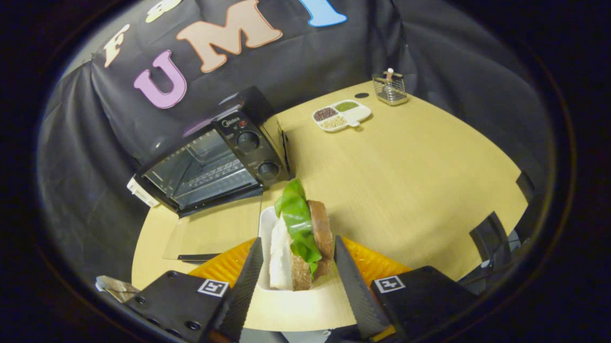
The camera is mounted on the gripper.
What distance is the surface at <417, 191> from the camera at?
A) 53.4 cm B) 15.1 cm C) 23.0 cm D) 35.1 cm
C

What distance is the surface at <340, 124> from the camera at?
A) 44.1 cm B) 84.6 cm
A

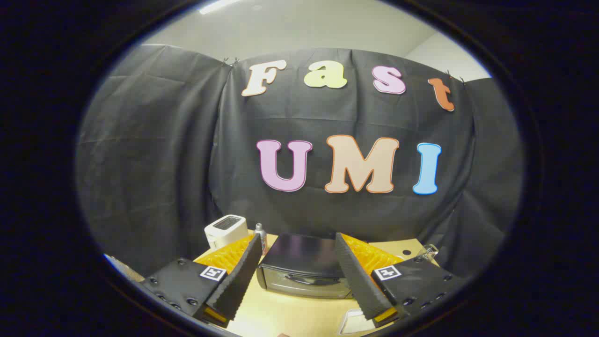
What distance is the surface at <189, 194> from the camera at?
A) 73.2 cm B) 158.8 cm C) 344.6 cm D) 33.7 cm
A

What distance is the surface at <243, 185> from the camera at?
A) 84.9 cm B) 181.2 cm
A

